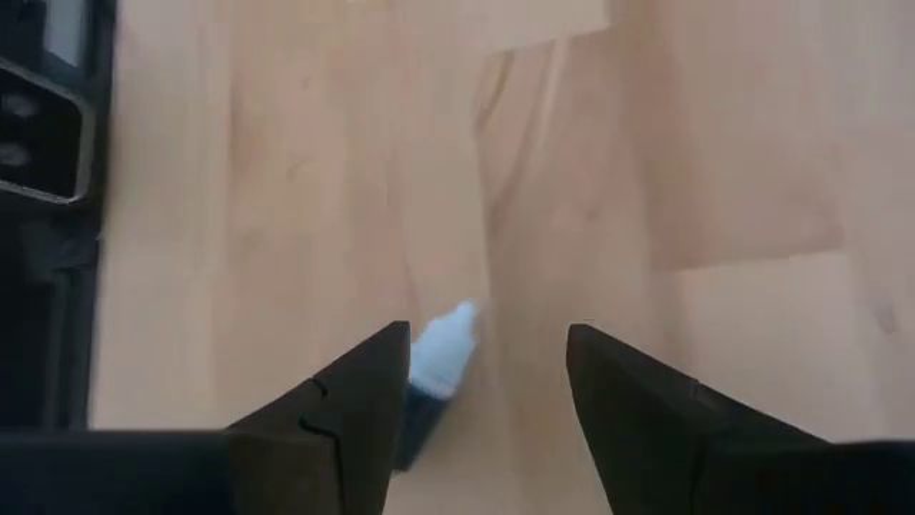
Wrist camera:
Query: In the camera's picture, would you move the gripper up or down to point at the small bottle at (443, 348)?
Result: Down.
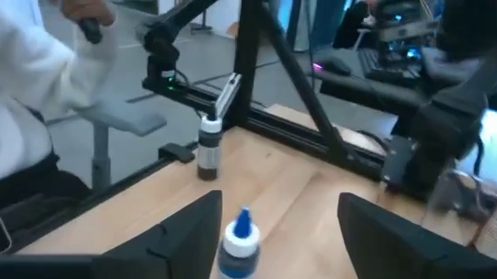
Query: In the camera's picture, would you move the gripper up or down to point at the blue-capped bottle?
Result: Down.
